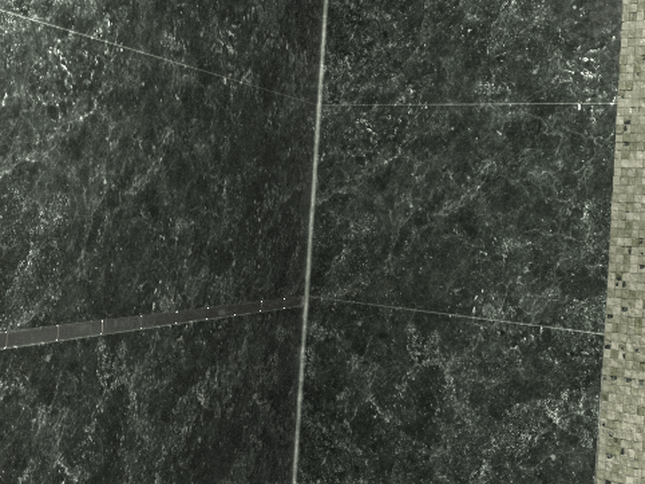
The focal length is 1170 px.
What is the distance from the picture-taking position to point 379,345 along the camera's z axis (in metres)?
3.25

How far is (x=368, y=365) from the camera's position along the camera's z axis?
3275mm

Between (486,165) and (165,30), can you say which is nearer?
(165,30)

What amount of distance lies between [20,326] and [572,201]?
1.25 m

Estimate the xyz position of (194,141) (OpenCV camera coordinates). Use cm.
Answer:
(-28, -23, 279)

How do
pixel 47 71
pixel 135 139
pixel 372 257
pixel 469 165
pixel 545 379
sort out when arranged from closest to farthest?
pixel 47 71 → pixel 135 139 → pixel 545 379 → pixel 469 165 → pixel 372 257

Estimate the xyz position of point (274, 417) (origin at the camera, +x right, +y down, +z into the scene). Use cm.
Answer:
(-12, 48, 333)

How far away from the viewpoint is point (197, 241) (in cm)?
284

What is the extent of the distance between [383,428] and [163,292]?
815 mm

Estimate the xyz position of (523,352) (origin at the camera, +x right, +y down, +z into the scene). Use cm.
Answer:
(49, 27, 287)

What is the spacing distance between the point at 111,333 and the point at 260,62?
2.89 feet

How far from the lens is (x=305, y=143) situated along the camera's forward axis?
339 cm

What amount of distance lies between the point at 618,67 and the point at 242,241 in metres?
1.04

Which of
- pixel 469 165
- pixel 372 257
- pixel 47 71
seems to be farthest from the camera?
pixel 372 257

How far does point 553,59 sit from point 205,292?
100 centimetres

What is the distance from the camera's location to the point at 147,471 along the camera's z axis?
8.90ft

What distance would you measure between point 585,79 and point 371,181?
0.75 m

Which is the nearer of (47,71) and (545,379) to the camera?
(47,71)

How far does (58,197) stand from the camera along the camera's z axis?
2.33m

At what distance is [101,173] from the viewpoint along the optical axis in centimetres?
246

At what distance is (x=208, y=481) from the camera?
298cm

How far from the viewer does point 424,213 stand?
3136 mm

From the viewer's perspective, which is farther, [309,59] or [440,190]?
[309,59]
